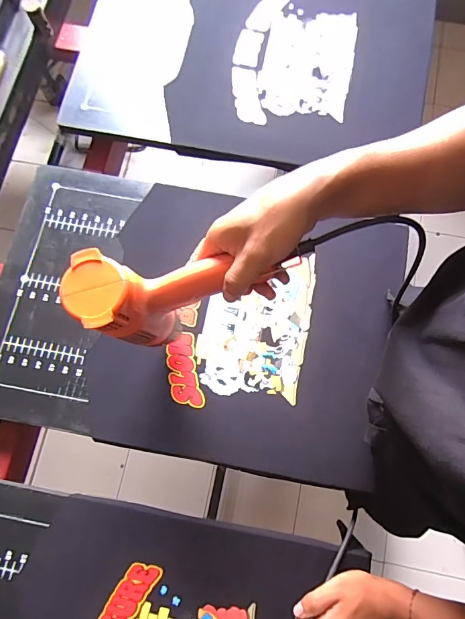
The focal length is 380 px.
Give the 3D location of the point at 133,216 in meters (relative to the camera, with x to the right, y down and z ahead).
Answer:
(-0.152, -0.139, 0.625)

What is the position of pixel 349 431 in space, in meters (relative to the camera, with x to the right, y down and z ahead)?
(0.161, 0.171, 0.502)

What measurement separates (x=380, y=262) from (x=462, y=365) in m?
0.287

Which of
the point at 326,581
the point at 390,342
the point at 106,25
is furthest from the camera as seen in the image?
the point at 106,25

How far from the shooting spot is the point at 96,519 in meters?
0.481

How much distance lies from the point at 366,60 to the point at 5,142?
64.4cm

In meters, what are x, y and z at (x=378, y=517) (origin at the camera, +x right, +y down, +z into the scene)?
(0.215, 0.308, 0.520)

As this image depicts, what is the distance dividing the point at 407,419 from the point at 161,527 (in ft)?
1.131

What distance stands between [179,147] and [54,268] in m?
0.285

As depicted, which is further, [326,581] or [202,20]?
[202,20]

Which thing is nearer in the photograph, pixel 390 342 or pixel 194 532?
pixel 390 342

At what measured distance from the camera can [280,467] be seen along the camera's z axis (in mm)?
496

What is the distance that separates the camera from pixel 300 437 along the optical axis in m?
0.506

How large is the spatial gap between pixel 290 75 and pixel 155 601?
83.7cm

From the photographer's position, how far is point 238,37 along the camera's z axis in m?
0.750

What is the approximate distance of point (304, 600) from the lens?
413 millimetres

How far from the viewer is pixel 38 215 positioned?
65.4 centimetres

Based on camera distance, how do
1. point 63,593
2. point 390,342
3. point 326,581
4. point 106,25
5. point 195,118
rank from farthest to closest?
point 106,25 > point 195,118 > point 63,593 > point 326,581 > point 390,342

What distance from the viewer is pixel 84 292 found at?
1.088ft

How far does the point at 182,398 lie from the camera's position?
0.533 m

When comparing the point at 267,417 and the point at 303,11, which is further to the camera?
the point at 303,11

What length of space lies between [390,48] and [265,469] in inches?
30.97

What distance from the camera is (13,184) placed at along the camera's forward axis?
5.843 ft
